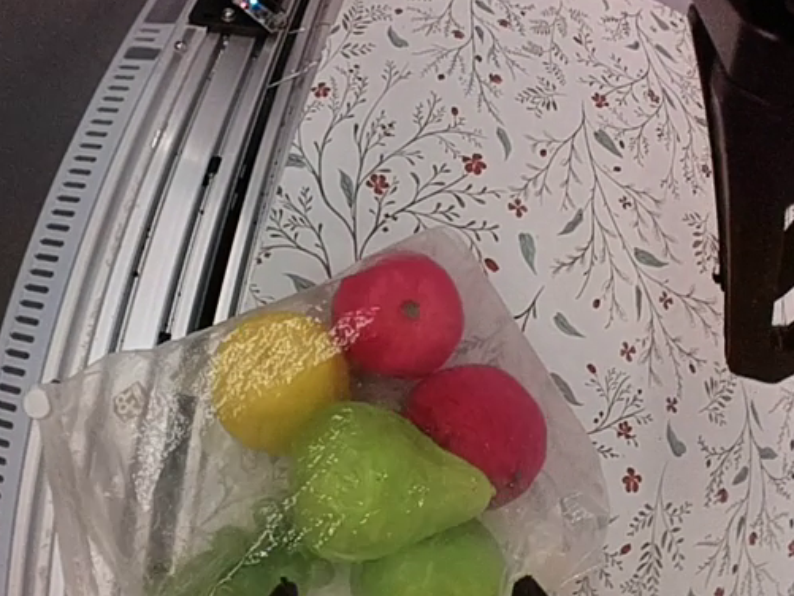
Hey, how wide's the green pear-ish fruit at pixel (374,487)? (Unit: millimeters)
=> About 77 millimeters, judging by the image.
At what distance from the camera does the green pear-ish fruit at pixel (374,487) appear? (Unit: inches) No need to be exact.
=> The depth is 9 inches.
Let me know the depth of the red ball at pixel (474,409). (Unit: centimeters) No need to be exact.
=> I'd say 25 centimeters.
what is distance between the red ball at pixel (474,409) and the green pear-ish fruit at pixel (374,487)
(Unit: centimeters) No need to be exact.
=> It's about 6 centimeters.
